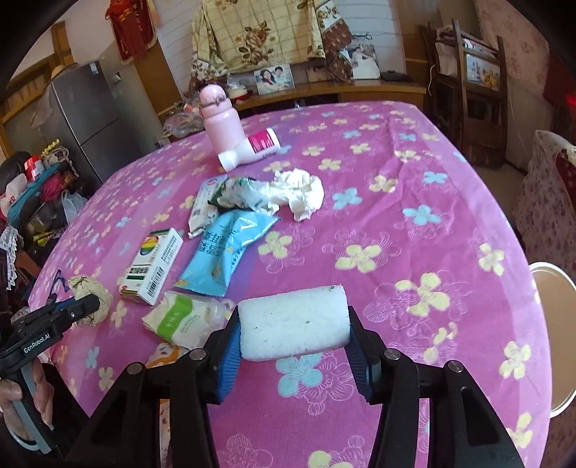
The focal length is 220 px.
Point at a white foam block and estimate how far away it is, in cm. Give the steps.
Pixel: (305, 320)
Edge pixels: (240, 332), (348, 315)
Apparent size = sqrt((348 - 240)^2 + (332 - 315)^2) = 109 px
Actual size: about 5.1 cm
Depth = focal length * actual size / apparent size = 220 * 5.1 / 109 = 10.3 cm
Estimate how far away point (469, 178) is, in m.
0.235
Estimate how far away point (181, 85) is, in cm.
125.2
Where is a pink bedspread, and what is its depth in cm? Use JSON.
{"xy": [424, 254], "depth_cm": 18.3}
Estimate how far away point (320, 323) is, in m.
0.097
